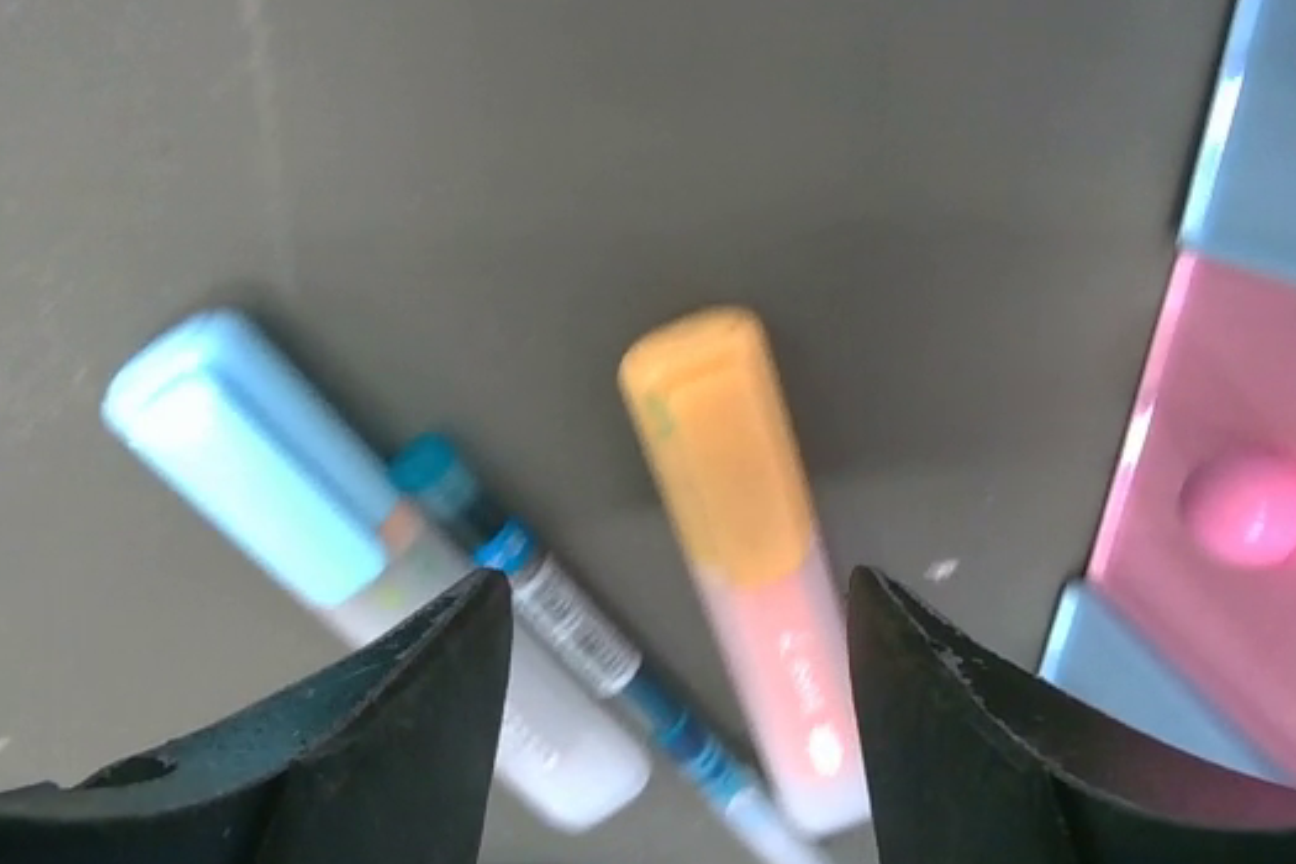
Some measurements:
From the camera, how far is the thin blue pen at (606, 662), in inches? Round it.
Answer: 7 inches.
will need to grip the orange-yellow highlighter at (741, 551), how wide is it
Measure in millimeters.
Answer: 23 millimeters.
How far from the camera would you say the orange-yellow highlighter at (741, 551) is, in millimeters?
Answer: 164 millimeters.
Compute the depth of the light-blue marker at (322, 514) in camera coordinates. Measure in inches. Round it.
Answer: 6 inches.
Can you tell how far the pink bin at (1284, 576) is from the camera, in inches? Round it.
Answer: 6 inches.
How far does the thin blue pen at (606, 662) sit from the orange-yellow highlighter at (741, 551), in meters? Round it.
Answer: 0.04 meters.
